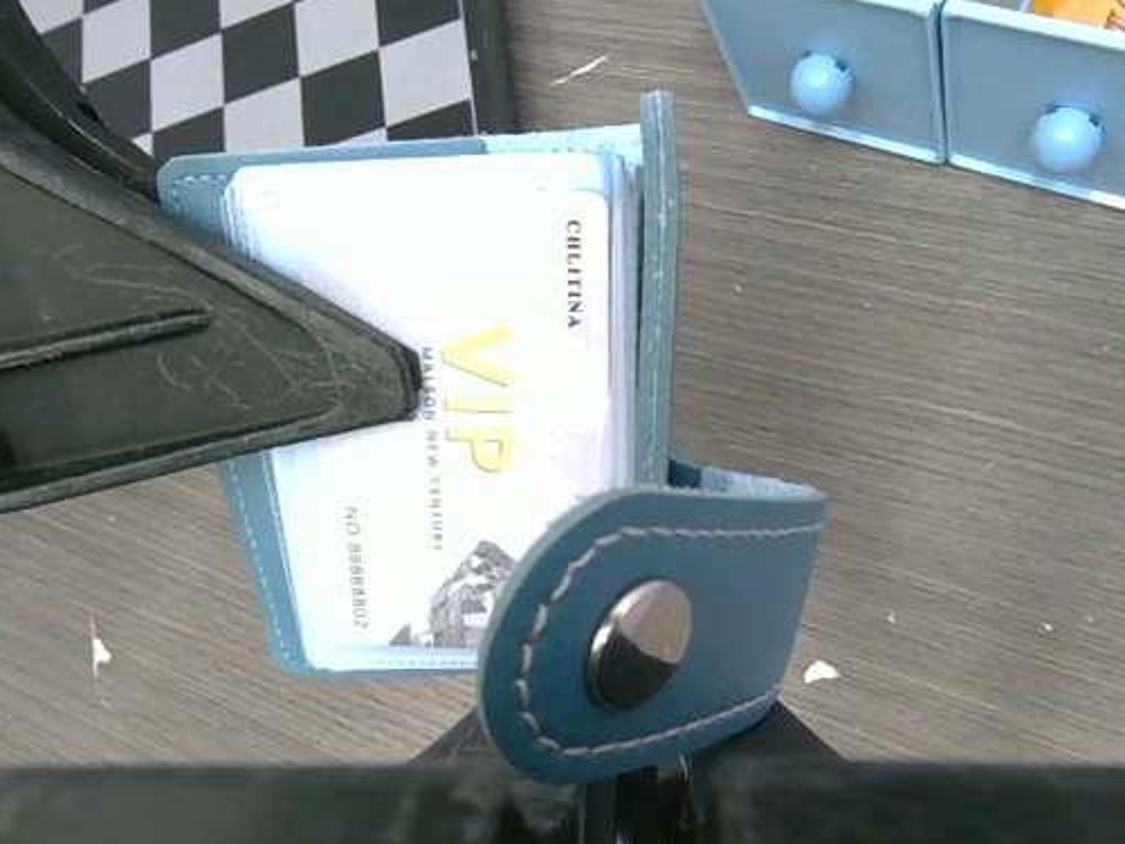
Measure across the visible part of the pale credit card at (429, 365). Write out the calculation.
Real size ≈ 9.0 cm
Endpoints: (418, 160), (446, 648)
Apparent size = √((446 − 418)² + (648 − 160)²) = 489 px
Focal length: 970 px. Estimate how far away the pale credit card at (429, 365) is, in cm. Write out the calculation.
Distance = focal length × real size / apparent size = 970 × 9.0 / 489 = 17.9 cm
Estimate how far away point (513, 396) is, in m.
0.173
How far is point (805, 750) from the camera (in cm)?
8.3
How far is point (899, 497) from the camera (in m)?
0.303
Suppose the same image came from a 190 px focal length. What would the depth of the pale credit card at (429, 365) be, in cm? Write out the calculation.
Distance = focal length × real size / apparent size = 190 × 9.0 / 489 = 3.5 cm
